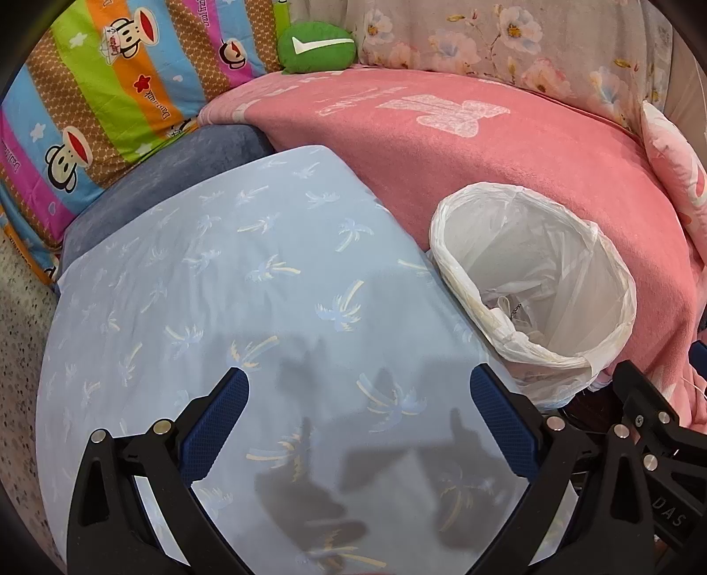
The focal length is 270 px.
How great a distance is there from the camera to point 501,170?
30.9 centimetres

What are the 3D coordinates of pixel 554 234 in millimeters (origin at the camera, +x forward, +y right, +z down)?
(299, 268, -76)

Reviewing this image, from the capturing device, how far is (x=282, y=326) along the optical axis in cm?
22.5

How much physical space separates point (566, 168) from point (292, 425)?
47.7 cm

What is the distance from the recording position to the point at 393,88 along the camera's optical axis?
56.0 cm

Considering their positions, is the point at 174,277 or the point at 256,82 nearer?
the point at 174,277

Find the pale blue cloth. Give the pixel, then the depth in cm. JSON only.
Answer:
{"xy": [221, 283], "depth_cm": 26.2}

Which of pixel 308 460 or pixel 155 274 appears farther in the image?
pixel 155 274

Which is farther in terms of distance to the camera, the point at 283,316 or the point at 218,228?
the point at 218,228

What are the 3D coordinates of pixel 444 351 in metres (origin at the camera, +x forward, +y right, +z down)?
(0.198, 0.065, 0.048)

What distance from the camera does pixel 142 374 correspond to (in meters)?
0.200

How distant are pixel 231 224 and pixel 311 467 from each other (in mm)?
299

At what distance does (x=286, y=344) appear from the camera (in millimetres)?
214

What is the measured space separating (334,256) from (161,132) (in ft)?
3.187

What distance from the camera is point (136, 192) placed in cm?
50.4

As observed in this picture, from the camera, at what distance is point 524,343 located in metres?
0.172

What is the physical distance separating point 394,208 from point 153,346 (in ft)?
1.422

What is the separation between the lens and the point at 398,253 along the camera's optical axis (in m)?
0.264
